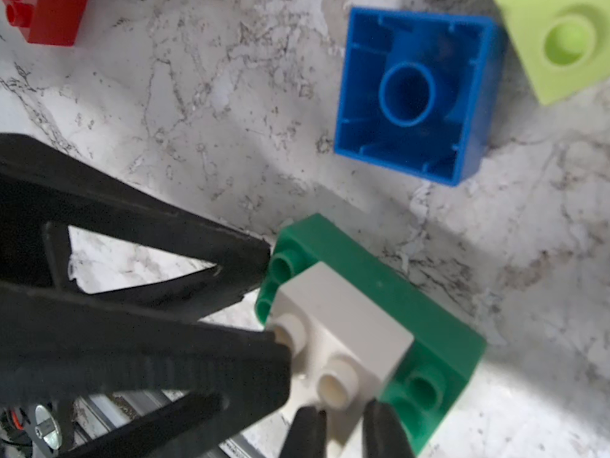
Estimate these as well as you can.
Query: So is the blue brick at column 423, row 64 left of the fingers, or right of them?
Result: right
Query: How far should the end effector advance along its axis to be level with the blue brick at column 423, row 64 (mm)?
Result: approx. 30 mm
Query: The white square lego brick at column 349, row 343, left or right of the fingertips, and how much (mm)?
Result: right: 3 mm
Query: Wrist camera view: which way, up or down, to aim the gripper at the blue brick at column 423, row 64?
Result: up
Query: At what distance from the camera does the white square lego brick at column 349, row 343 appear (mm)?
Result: approx. 92 mm
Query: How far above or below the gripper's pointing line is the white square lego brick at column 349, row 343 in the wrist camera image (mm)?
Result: up: 19 mm
